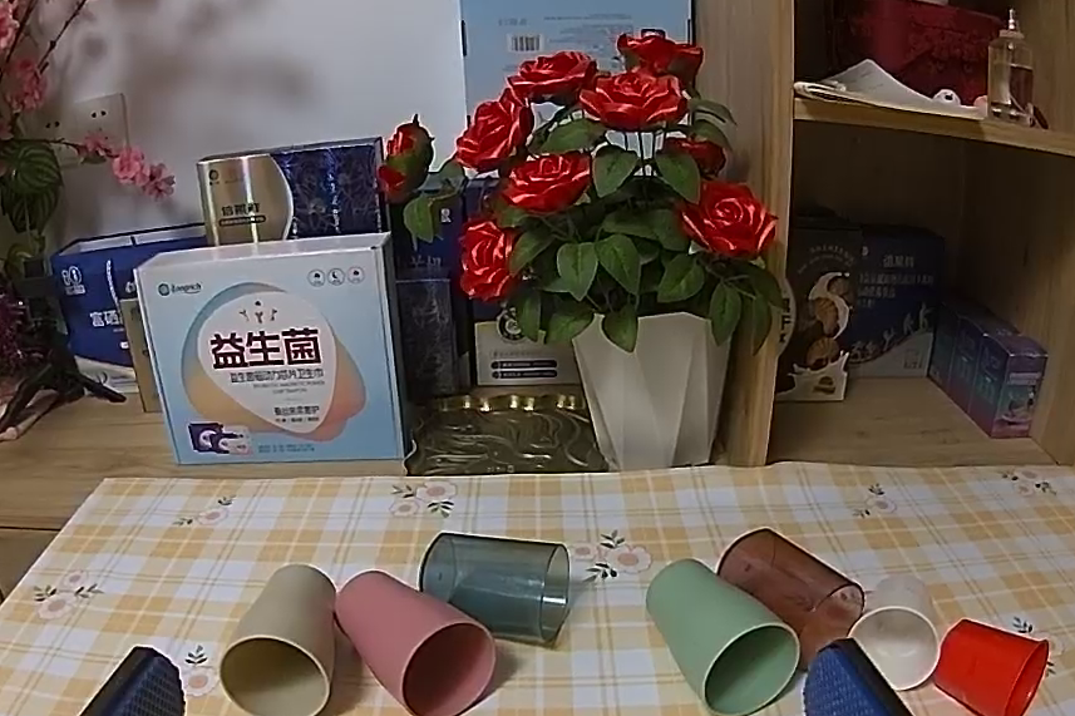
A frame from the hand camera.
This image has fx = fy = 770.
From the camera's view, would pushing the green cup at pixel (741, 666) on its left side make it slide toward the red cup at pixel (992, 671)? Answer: yes
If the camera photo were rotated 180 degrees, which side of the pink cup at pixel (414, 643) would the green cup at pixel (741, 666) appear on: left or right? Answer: left
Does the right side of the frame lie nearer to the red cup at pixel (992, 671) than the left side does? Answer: yes
